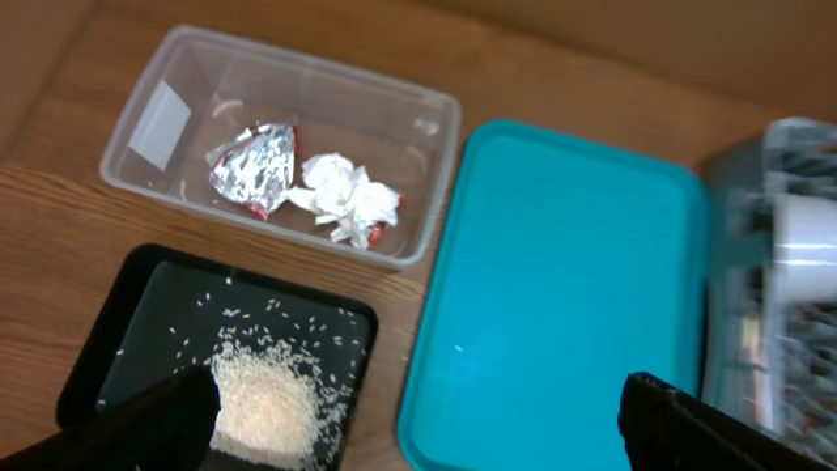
Input: Determine the physical width of the foil wrapper at pixel (251, 175). Roughly is fine.
Output: roughly 8 cm
Input: What's the camera's distance to the teal tray? Roughly is fine.
Output: roughly 49 cm
Input: Along the viewing direction, how far away is the foil wrapper at pixel (251, 175)? Roughly is fine.
Output: roughly 47 cm
